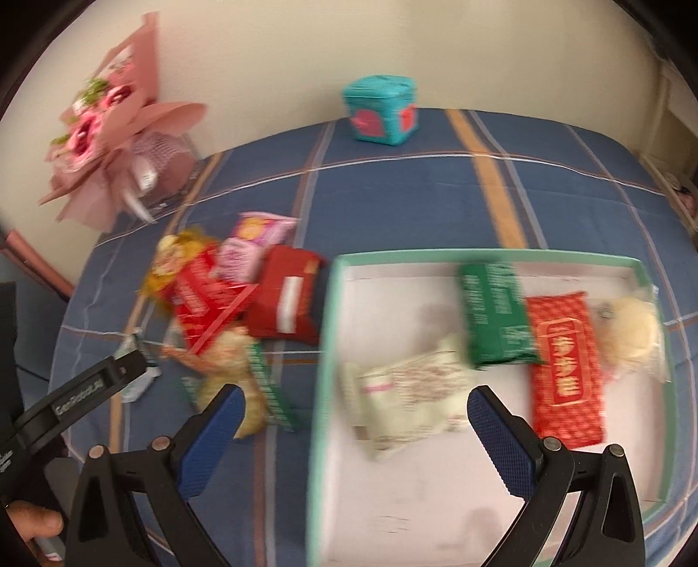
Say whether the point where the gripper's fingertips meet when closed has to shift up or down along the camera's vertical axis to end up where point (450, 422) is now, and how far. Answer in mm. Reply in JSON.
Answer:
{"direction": "down", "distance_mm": 33}

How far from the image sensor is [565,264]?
6.68 inches

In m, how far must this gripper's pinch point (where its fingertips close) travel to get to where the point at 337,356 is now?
0.054

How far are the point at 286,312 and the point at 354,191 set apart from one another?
0.516ft

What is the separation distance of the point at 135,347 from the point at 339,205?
26.7 centimetres

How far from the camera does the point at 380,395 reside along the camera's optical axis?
156 mm

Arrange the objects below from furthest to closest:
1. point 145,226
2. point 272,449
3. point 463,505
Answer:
point 145,226, point 272,449, point 463,505

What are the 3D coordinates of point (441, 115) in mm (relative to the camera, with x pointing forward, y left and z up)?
(328, -139, 302)

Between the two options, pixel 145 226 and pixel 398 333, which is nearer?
pixel 398 333

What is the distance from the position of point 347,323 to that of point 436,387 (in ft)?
0.272

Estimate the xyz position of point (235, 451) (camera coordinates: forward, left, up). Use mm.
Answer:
(174, 92, -113)

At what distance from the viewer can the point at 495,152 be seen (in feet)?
0.858

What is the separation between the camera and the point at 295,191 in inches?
11.33

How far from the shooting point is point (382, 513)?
0.449 ft

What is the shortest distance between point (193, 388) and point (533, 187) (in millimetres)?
384

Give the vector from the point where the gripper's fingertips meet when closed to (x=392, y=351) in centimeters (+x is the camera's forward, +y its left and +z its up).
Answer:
(5.7, -2.6, 0.6)

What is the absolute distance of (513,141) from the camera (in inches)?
10.71

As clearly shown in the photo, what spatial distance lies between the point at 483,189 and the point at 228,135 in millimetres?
446

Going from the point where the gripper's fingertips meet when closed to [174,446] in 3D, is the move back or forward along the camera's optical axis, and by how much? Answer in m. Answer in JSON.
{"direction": "back", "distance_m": 0.070}

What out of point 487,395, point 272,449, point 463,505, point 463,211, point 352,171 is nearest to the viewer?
point 487,395

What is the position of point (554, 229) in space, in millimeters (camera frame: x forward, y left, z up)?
(204, -199, 77)

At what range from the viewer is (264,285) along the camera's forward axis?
7.67 inches

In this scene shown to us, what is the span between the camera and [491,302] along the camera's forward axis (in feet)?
0.524

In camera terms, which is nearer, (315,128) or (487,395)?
(487,395)

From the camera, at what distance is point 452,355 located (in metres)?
0.164

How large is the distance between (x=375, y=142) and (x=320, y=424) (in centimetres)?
33.7
